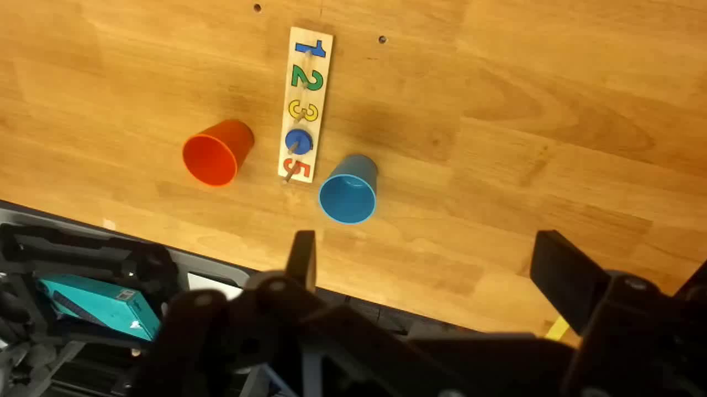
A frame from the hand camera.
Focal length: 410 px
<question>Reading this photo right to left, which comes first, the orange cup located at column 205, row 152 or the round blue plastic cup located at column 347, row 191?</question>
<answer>The round blue plastic cup</answer>
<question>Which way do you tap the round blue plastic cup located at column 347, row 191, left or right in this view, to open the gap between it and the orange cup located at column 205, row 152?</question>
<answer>Right</answer>
